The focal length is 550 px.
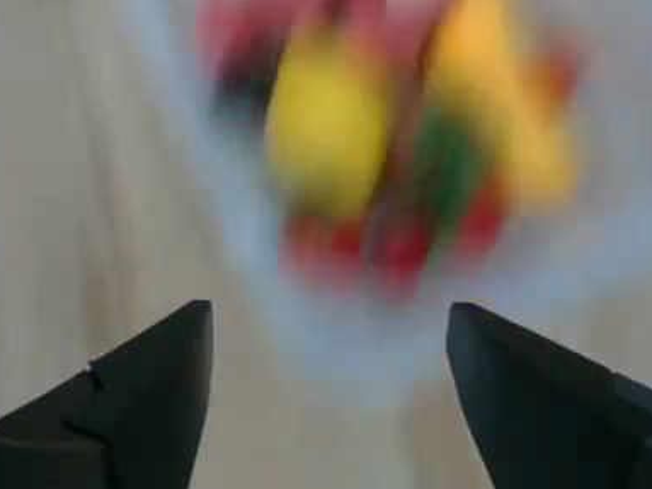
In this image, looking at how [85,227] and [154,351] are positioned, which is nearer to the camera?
[154,351]

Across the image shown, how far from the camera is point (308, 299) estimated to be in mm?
224

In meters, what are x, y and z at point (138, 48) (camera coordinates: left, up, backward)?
(0.078, 0.082, -0.222)

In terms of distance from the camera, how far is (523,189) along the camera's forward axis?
0.692 feet

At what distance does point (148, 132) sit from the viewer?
0.721ft

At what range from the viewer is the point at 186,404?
0.278 feet

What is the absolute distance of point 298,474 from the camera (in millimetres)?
217

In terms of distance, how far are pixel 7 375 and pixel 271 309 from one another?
0.344ft

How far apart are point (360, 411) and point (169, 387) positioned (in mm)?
158

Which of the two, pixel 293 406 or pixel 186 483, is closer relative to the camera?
pixel 186 483

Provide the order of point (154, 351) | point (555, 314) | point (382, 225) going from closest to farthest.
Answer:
point (154, 351)
point (382, 225)
point (555, 314)

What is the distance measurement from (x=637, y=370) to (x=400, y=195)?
0.132 metres

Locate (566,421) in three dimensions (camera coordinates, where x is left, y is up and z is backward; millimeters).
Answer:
(-30, -22, -73)

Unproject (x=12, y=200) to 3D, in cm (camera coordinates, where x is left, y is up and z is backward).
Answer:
(12.5, 1.8, -20.9)

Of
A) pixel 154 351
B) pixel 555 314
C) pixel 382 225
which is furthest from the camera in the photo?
pixel 555 314

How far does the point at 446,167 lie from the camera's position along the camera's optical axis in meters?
0.197

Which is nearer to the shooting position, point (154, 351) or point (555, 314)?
point (154, 351)

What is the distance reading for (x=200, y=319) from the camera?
0.094m

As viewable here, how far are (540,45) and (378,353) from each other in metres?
0.153

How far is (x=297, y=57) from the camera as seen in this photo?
19.8 centimetres

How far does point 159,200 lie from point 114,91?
0.049m

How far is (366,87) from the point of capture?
0.198 metres

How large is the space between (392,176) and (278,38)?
0.217 feet
